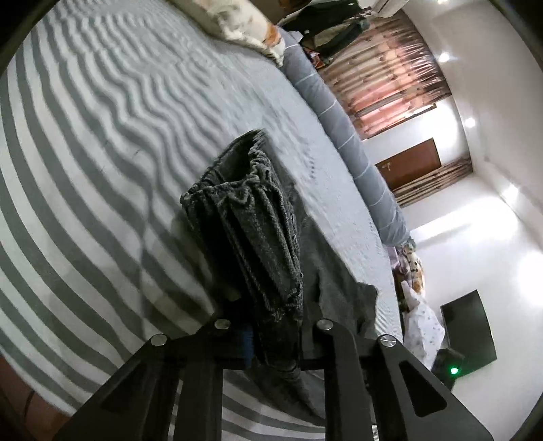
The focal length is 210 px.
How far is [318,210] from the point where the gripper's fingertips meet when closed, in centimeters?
20.3

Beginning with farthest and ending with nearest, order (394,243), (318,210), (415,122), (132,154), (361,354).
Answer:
1. (415,122)
2. (394,243)
3. (318,210)
4. (132,154)
5. (361,354)

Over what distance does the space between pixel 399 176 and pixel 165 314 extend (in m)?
4.239

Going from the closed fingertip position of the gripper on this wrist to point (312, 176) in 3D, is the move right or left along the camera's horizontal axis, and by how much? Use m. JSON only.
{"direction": "right", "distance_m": 0.069}

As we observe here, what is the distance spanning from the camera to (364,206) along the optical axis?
102.0 centimetres

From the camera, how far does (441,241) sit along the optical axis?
2458mm

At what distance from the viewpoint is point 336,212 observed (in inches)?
16.15

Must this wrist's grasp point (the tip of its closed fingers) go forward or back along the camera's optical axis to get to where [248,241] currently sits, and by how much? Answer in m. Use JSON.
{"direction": "back", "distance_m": 0.053}

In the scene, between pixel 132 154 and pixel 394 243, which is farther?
pixel 394 243

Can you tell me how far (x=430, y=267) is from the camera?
7.577 ft

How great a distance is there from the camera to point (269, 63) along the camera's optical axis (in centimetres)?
57.9

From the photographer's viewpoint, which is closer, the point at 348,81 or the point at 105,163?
the point at 105,163

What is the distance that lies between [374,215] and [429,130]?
3203 mm

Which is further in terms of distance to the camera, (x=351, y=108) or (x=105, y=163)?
(x=351, y=108)

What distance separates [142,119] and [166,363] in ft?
0.460

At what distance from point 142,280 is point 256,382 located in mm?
92

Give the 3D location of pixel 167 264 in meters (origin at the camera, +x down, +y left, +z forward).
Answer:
(0.018, 0.054, 0.095)

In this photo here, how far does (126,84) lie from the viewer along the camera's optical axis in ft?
0.313

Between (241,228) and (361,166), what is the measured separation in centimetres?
109.3

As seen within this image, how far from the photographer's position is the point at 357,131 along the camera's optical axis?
3.080 metres

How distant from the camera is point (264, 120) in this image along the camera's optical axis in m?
0.272

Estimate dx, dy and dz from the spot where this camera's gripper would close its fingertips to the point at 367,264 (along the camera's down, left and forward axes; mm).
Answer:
(58, -245, 369)

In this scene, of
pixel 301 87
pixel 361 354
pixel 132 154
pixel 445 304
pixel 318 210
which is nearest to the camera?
pixel 361 354

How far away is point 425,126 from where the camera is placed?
2661mm

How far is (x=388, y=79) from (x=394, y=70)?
0.239 meters

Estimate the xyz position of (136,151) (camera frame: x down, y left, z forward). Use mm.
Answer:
(-46, 81, 98)

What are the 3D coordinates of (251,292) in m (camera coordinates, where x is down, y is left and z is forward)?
(0.026, 0.009, 0.082)
